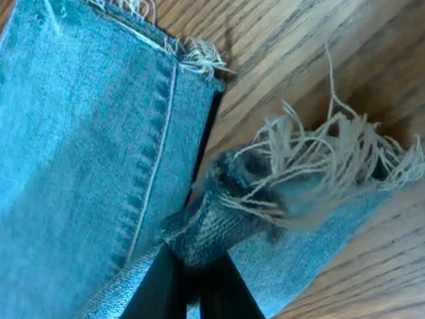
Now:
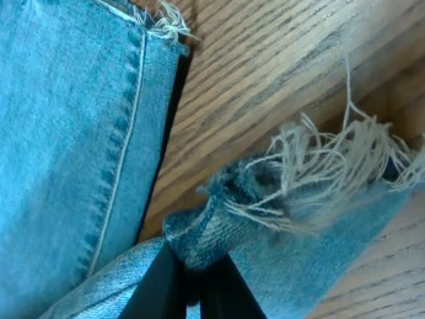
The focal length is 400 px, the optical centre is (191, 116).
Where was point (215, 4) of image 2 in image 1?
out of view
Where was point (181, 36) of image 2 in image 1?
moved
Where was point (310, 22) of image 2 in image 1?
out of view
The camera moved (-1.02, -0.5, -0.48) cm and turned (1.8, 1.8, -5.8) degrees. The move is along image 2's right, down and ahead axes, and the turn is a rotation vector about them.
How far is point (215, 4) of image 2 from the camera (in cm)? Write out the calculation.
Match in image 1: out of view, so can't triangulate
Depth by eye ≈ 17.4 cm
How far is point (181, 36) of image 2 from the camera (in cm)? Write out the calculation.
Match in image 1: it moved, so can't triangulate
Depth by eye ≈ 18.5 cm
